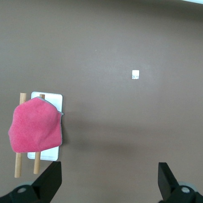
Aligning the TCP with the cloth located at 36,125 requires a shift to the left.
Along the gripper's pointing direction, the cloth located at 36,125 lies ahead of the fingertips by 29 cm.
